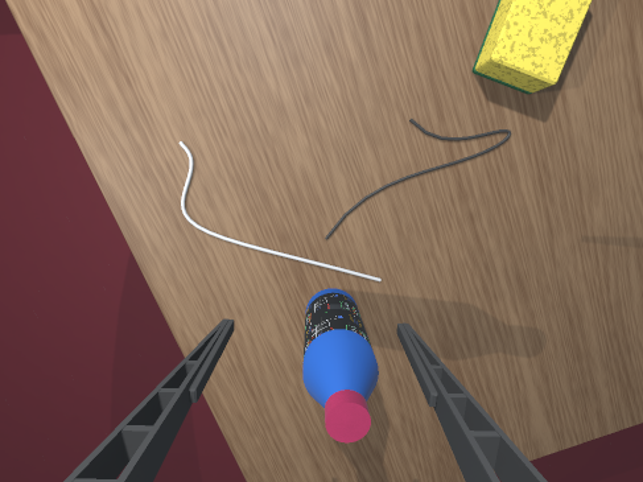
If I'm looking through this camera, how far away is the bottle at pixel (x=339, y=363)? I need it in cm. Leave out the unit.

24.1

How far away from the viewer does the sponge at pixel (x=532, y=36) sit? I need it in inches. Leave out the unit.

11.6

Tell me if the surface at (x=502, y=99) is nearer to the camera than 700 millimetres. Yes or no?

yes

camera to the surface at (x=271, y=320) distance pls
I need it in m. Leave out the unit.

0.382

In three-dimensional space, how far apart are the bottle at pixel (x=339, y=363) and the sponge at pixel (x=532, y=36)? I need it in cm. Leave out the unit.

33.6

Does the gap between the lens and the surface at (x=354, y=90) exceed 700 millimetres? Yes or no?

no

